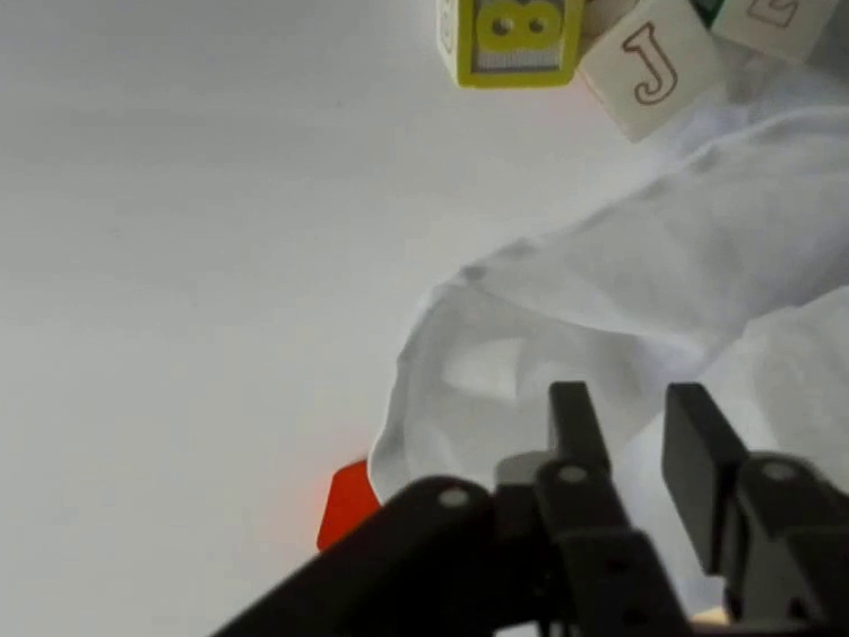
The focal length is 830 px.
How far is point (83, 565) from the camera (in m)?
0.325
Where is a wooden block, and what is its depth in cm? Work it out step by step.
Location: (650, 65)
Endpoints: (587, 81), (692, 7)
Size in pixels = sqrt((692 - 587)**2 + (81 - 7)**2) = 128 px
Actual size ~ 3.0 cm
Distance = focal length * actual size / size in pixels = 830 * 3.0 / 128 = 19.5 cm
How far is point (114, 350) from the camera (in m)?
0.266
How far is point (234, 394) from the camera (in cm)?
28.8
